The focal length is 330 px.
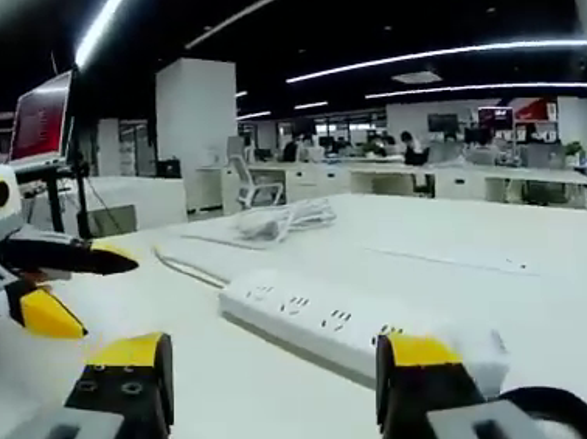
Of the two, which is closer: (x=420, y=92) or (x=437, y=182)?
(x=437, y=182)

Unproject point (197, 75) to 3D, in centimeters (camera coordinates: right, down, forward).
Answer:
(-146.8, -223.0, 456.1)

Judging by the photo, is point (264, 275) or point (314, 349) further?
point (264, 275)

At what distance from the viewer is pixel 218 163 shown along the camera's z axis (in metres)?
4.70

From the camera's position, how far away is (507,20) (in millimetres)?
2883

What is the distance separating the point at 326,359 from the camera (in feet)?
0.76

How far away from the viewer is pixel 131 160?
505.8 cm

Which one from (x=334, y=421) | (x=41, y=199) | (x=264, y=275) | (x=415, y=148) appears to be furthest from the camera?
(x=415, y=148)

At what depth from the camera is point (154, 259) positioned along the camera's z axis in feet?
1.63

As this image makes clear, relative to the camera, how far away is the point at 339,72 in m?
4.93

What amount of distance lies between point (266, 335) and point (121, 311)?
0.17 m

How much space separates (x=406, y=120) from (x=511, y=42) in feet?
7.30

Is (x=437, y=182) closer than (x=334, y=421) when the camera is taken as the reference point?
No

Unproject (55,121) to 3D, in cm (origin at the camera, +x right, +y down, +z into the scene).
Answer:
(-63.5, -25.2, 67.4)

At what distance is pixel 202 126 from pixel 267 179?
5.895 ft

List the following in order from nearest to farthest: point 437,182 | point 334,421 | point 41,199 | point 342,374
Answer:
point 334,421, point 342,374, point 41,199, point 437,182

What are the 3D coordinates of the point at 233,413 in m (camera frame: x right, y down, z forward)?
(-0.036, 0.125, 0.180)

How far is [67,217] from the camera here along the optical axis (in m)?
1.68

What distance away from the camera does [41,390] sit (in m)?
0.17

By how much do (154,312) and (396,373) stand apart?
0.30m

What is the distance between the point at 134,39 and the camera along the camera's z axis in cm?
374.3

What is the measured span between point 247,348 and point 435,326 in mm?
151
